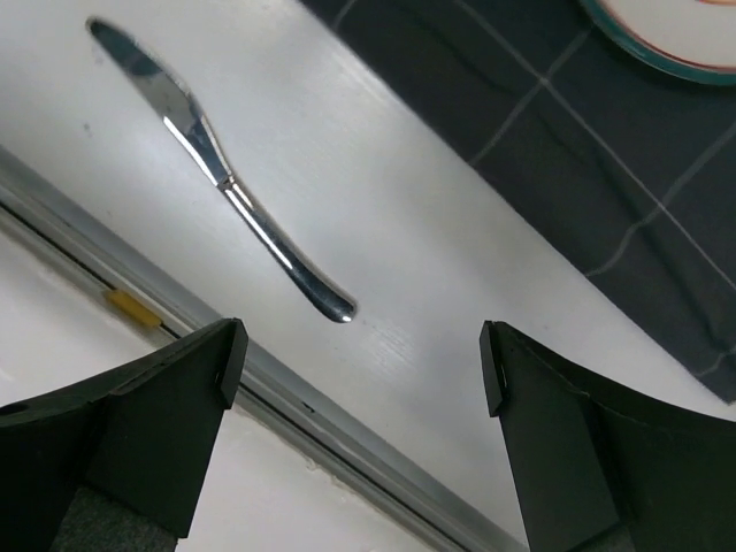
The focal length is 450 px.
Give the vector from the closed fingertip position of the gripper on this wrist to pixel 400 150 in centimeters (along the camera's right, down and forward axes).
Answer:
(1.9, -8.9, 10.9)

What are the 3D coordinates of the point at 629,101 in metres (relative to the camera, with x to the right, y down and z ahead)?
(0.134, -0.091, 0.238)

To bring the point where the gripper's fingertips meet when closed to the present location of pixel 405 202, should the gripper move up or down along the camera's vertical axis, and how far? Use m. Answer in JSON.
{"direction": "up", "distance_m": 0.060}

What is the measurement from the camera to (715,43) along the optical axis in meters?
0.220

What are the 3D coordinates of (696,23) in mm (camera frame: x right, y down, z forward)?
(157, -123, 221)

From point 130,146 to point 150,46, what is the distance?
0.058 metres

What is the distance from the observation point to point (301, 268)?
0.283m

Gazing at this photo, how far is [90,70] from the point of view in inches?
10.01

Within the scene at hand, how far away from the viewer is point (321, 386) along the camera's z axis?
1.020ft

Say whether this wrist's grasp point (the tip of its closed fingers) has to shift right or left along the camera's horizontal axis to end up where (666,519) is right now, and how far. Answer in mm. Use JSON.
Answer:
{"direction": "right", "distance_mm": 45}

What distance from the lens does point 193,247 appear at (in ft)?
0.932

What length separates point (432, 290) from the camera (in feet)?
0.929

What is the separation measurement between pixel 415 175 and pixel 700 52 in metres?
0.153

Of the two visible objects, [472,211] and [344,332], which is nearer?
[472,211]

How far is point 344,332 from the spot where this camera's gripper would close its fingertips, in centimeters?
15.0

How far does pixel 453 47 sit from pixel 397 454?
0.874ft

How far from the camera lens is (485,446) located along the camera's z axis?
31.8 centimetres

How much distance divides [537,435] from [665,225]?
0.210m

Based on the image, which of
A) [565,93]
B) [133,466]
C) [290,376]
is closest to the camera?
[133,466]

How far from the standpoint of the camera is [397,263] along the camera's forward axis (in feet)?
0.917

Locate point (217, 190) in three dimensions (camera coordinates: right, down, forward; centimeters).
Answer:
(-9.7, -5.0, 27.1)

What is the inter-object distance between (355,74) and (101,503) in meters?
0.228

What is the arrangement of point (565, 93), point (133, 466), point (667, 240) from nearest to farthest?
point (133, 466), point (565, 93), point (667, 240)

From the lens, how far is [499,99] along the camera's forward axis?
23.9 centimetres

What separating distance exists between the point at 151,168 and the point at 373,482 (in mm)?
265

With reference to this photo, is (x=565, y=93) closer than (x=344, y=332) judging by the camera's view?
Yes

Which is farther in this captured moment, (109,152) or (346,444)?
(346,444)
